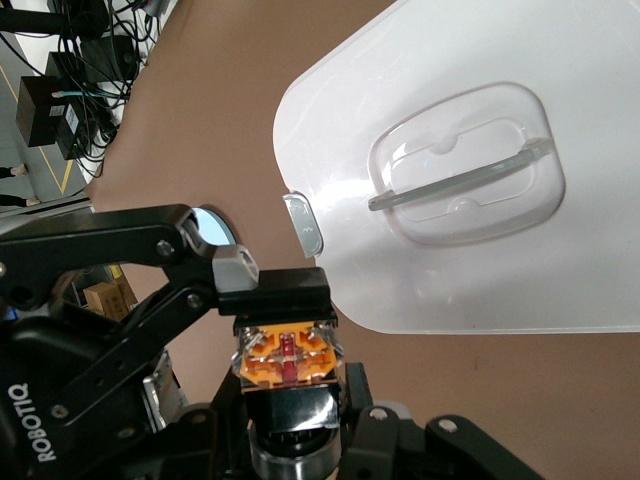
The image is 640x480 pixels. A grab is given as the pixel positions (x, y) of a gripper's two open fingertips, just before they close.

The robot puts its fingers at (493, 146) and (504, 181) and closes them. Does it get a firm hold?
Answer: Yes

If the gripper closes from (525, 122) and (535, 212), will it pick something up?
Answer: No

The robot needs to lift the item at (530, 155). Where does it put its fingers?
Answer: [[442, 158], [457, 200]]

